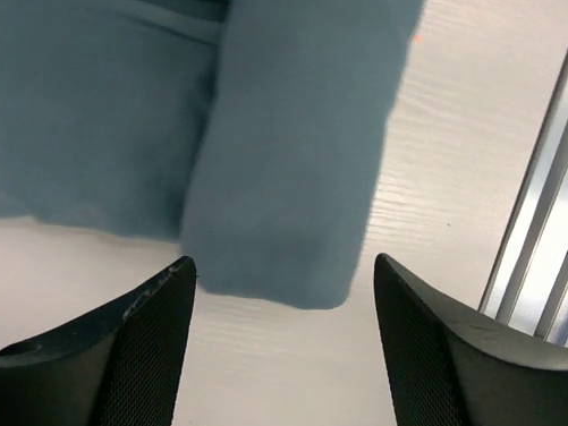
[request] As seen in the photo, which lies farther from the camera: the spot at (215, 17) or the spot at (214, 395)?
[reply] the spot at (214, 395)
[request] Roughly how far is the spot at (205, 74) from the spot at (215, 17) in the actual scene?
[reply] about 2.7 cm
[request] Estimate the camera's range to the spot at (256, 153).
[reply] about 20.0 cm
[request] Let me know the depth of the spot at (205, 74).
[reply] about 22.0 cm
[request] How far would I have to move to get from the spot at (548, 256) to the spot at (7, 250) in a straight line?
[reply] about 31.5 cm
